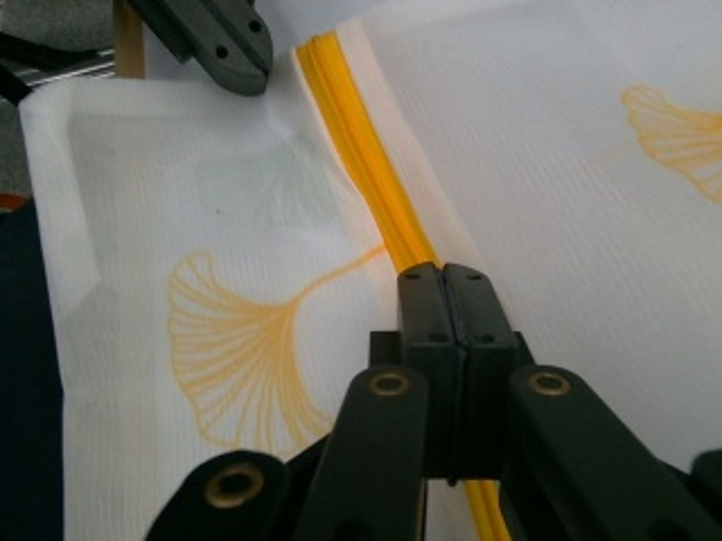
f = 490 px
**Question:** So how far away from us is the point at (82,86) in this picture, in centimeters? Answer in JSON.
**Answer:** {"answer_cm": 15.4}

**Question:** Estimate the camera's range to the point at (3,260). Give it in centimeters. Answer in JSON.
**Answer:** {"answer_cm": 20.4}

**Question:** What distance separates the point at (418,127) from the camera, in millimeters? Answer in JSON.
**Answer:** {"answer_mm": 135}

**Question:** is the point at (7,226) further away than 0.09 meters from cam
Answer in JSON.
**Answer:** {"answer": true}

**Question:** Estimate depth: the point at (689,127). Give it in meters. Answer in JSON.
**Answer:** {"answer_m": 0.120}

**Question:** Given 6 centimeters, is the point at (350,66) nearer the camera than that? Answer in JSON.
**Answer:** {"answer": false}

